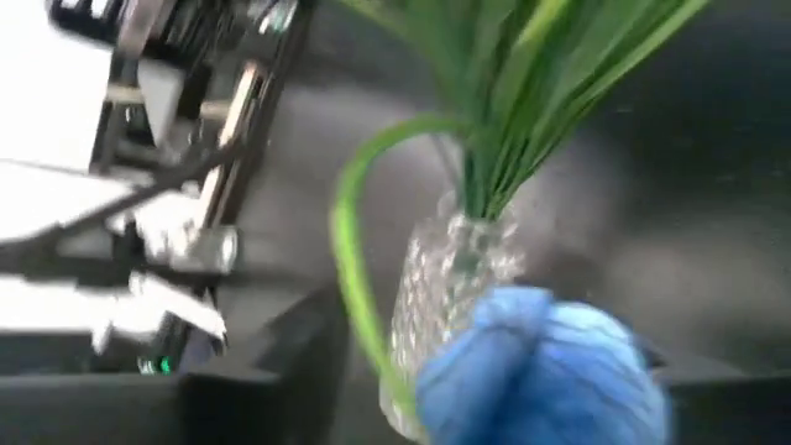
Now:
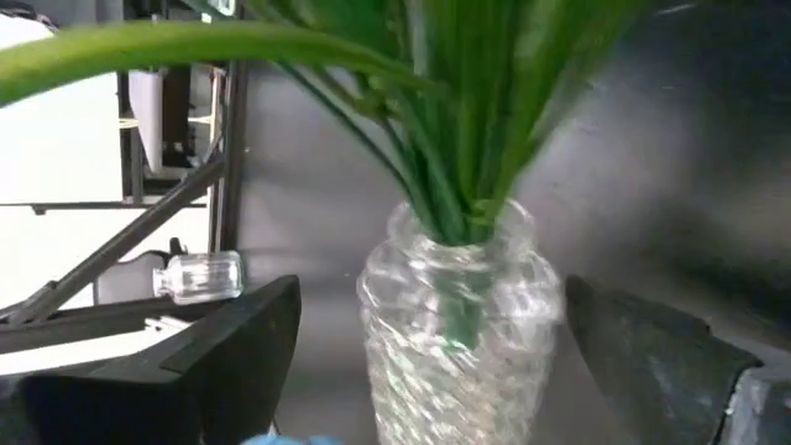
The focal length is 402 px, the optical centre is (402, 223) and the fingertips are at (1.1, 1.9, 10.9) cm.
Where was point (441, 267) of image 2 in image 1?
[464, 228]
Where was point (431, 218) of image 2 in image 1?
[467, 201]
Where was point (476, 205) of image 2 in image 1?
[495, 197]
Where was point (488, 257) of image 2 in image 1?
[491, 231]
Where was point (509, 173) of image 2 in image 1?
[518, 182]
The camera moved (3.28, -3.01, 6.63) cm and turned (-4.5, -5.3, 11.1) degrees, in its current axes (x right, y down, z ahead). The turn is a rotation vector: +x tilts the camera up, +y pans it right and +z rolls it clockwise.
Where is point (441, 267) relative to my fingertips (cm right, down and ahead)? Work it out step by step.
Same point in image 1: (464, 228)
Lens distortion: small
Without the rotation = (464, 228) rotated by (4.5, 5.3, -11.1) degrees = (499, 180)
Shift in y = 180 - 267 = -87 px
Pixels from centre = 180 - 223 = -43 px
Depth = (focal length * move down - pixels from centre * move ahead) / shift = (402 * (-3.01) - (-43) * 6.63) / (-87) = (-1210.02 - (-285.09)) / (-87) = -924.93 / (-87) = 10.6 cm
Right of the camera = (x - centre x) * depth / focal length = (441 - 402) * 10.6 / 402 = 1.0 cm
Down from the camera = (y - centre y) * depth / focal length = (267 - 223) * 10.6 / 402 = 1.2 cm
Offset = (right, down, depth) - fingertips = (1.0, 1.2, 10.6) - (1.1, 1.9, 10.9) = (-0.1, -0.7, -0.3) cm
Between the fingers? yes
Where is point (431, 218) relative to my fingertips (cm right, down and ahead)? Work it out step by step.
Same point in image 1: (467, 201)
Lens distortion: small
Without the rotation = (467, 201) rotated by (4.5, 5.3, -11.1) degrees = (498, 152)
Shift in x = 498 - 431 = 67 px
Pixels from centre = 498 - 402 = 96 px
Depth = (focal length * move right - pixels from centre * move ahead) / shift = (402 * 3.28 - 96 * 6.63) / 67 = (1318.56 - 636.48) / 67 = 682.08 / 67 = 10.2 cm
Right of the camera = (x - centre x) * depth / focal length = (431 - 402) * 10.2 / 402 = 0.7 cm
Down from the camera = (y - centre y) * depth / focal length = (218 - 223) * 10.2 / 402 = -0.1 cm
Offset = (right, down, depth) - fingertips = (0.7, -0.1, 10.2) - (1.1, 1.9, 10.9) = (-0.4, -2.0, -0.7) cm
Between the fingers? no
